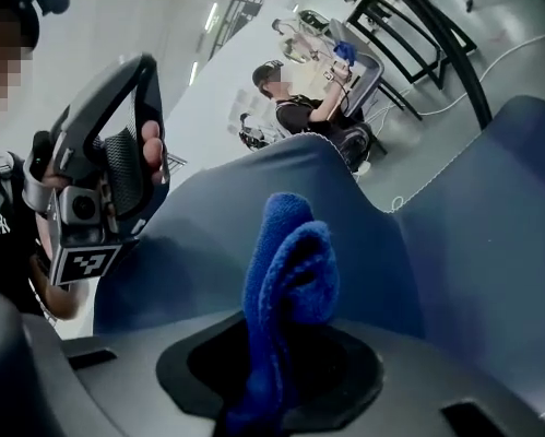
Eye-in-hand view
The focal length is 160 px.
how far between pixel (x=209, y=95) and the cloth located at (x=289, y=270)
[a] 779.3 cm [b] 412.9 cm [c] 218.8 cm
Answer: b
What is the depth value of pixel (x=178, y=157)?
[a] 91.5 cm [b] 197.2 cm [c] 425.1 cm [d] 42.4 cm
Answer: c
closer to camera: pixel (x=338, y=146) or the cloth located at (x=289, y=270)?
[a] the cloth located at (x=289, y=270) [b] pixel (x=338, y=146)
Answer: a
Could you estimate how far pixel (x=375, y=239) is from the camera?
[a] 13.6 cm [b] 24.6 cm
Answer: b
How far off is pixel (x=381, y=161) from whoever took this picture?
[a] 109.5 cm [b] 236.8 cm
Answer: a
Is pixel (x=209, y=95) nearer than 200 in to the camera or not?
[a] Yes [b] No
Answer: a
